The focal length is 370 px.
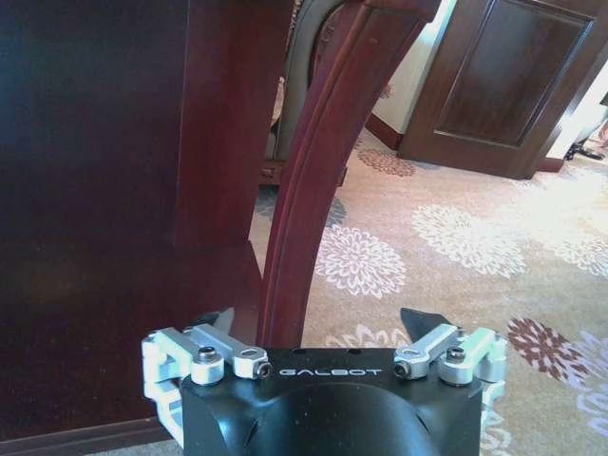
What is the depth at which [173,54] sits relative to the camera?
66.1cm

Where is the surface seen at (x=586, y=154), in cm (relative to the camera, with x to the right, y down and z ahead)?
(234.0, -61.9, 301.1)

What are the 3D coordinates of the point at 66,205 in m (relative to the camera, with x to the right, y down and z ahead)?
(-0.455, -0.047, 0.715)

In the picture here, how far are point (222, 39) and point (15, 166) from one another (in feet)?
1.385

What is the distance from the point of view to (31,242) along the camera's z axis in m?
0.757

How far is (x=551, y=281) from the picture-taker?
4.209 ft

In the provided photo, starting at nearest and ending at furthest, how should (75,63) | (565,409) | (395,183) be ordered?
(75,63) < (565,409) < (395,183)

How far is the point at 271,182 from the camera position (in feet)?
3.917

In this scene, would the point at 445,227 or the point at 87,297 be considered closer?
the point at 87,297

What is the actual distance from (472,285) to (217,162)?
858 millimetres

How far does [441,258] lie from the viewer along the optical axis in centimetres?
124.1

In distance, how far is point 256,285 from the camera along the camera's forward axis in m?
0.851

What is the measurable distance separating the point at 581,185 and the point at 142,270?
2.624 m

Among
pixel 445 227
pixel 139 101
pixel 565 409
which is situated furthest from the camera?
pixel 445 227

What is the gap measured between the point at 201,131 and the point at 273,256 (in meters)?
0.374

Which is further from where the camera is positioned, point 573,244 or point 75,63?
point 573,244

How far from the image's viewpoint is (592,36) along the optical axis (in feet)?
5.619

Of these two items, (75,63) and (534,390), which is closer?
(75,63)

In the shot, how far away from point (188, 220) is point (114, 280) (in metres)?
0.201

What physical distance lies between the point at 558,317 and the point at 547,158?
160.7cm

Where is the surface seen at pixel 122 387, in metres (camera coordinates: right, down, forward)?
(-0.289, 0.255, 0.598)

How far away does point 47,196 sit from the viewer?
684mm

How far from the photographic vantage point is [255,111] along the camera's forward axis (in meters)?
0.761
